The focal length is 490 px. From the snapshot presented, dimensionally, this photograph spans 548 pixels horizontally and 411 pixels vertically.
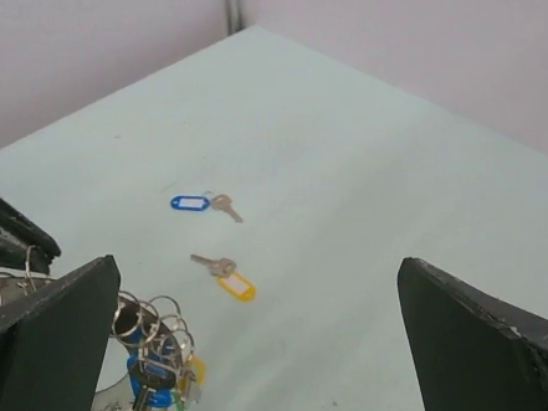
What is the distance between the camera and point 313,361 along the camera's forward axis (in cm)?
45.3

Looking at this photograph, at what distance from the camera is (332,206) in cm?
59.2

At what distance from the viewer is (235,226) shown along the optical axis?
0.572m

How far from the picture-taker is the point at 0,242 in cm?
19.6

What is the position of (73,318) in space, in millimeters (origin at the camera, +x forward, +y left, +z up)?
(113, 47, -27)

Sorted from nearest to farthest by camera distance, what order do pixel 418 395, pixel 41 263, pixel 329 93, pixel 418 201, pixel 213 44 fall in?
pixel 41 263 < pixel 418 395 < pixel 418 201 < pixel 329 93 < pixel 213 44

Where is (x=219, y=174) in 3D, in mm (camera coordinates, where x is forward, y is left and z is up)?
(636, 72, 40)

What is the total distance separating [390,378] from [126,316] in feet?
0.964

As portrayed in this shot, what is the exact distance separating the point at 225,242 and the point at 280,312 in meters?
0.111

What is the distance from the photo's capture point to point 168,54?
87.8 centimetres

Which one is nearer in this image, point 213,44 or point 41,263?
point 41,263

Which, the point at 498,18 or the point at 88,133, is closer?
the point at 498,18

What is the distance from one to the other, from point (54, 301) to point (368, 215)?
503 millimetres

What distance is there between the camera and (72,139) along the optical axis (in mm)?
696

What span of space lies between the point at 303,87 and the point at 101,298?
68.0 centimetres

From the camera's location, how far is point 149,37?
0.833 m

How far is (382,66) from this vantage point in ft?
2.513

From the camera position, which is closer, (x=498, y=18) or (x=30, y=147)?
(x=498, y=18)

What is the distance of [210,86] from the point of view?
783 mm

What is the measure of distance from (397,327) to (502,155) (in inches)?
12.17

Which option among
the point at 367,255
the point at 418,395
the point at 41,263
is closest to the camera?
the point at 41,263

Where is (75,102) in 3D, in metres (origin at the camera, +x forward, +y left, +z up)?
(0.793, 0.328, 0.170)

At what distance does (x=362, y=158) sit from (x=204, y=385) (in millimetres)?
360
